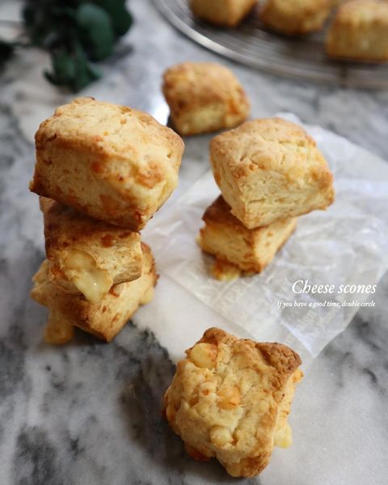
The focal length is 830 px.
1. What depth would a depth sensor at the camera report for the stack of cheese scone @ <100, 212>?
Maybe 0.334m.
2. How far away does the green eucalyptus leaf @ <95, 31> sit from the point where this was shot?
I'd estimate 0.529m.
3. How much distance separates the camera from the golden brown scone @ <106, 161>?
About 0.318m.
